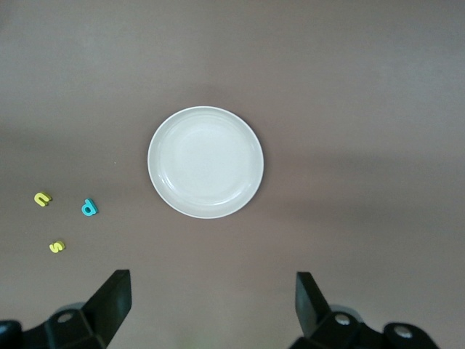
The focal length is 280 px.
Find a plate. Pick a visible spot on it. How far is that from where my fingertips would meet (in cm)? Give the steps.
Where the fingertips would meet: pixel (215, 278), depth ≈ 16.4 cm
Plate: pixel (205, 158), depth ≈ 50.2 cm
Forward = object depth - fingertip depth = 50.2 - 16.4 = 33.8 cm
Right of the fingertips ≈ -4.0 cm
Down from the fingertips ≈ -9.1 cm
Distance = sqrt(forward^2 + right^2 + down^2) = sqrt(33.8^2 + (-4.0)^2 + (-9.1)^2) = 35.2 cm
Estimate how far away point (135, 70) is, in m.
0.469
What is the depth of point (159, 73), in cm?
46.9
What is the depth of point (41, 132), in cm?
50.4
